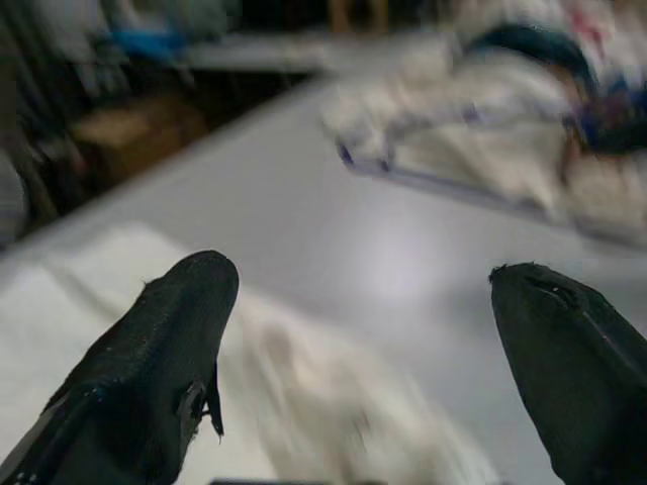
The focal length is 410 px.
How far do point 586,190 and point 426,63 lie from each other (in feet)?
1.296

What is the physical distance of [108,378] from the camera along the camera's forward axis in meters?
0.057

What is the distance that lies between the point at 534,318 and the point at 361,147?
0.597 meters

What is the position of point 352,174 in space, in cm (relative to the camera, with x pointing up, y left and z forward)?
(10.2, -3.5, 58.3)

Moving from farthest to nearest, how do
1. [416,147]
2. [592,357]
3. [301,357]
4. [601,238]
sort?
1. [416,147]
2. [601,238]
3. [301,357]
4. [592,357]

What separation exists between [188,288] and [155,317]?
0.42 inches

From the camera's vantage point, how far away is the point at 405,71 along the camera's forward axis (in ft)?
2.643

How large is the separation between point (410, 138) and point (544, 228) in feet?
0.816

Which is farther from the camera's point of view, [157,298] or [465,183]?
[465,183]

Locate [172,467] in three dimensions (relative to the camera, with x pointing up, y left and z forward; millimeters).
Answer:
(-37, 26, 69)

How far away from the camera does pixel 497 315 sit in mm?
100

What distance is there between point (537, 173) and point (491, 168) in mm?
54

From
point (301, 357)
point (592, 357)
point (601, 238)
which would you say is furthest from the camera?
point (601, 238)

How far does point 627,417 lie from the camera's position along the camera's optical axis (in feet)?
0.198

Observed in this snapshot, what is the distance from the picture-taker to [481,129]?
54.3cm

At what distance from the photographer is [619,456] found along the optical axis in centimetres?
6.2

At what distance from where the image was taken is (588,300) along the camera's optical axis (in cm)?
7.3

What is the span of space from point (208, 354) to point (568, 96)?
0.596m

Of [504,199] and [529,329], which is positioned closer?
[529,329]

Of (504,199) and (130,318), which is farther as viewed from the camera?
(504,199)

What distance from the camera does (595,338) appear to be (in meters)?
0.066

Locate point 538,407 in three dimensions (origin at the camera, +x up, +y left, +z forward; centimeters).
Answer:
(-3.2, -4.2, 8.2)

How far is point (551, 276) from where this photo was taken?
3.25 inches
